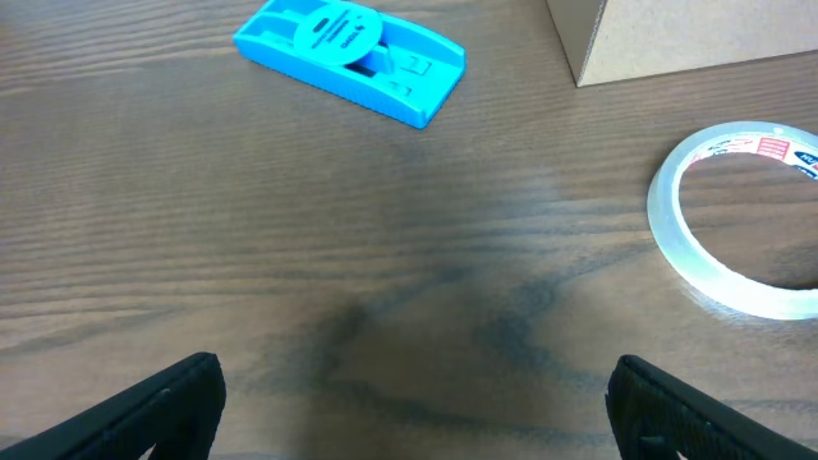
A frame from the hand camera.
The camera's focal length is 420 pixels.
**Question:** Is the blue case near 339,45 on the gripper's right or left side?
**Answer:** Left.

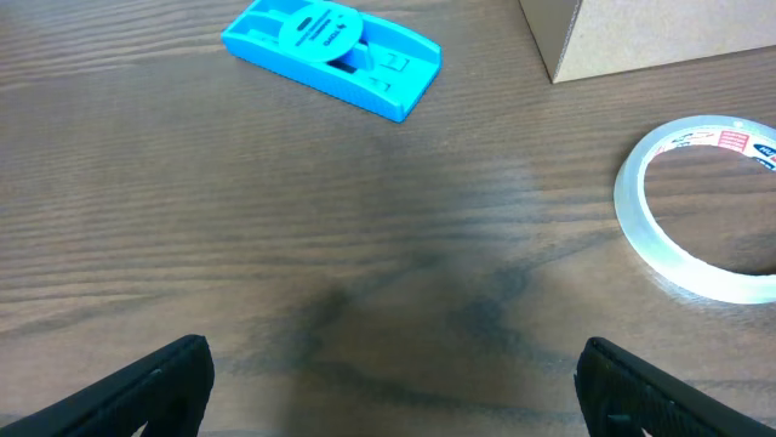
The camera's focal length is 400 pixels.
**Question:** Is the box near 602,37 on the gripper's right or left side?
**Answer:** Right.

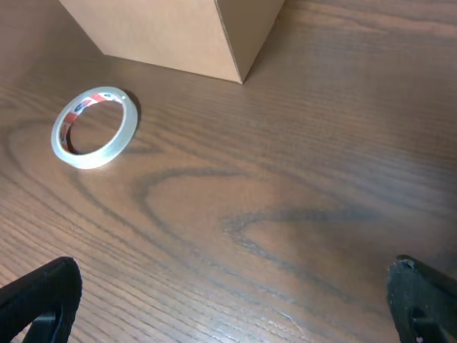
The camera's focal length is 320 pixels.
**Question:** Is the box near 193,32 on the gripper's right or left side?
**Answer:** Left.

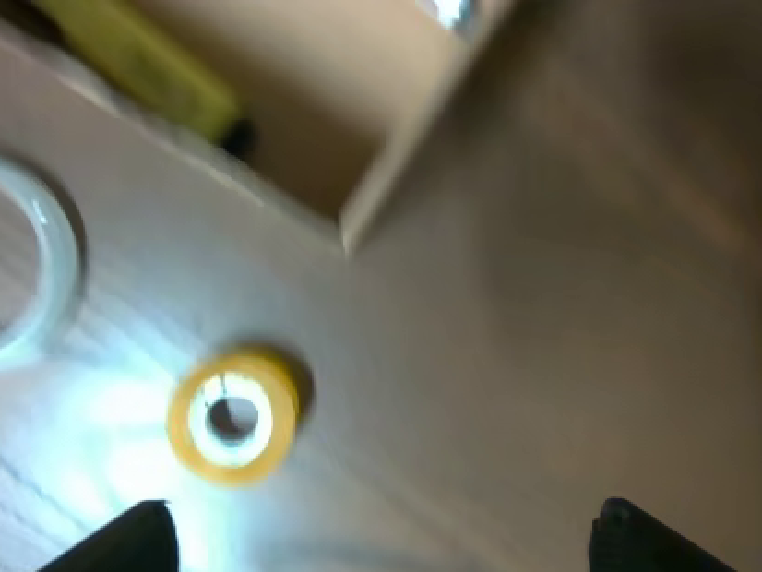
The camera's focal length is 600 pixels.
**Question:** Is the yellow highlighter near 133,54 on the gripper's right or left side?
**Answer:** Left.

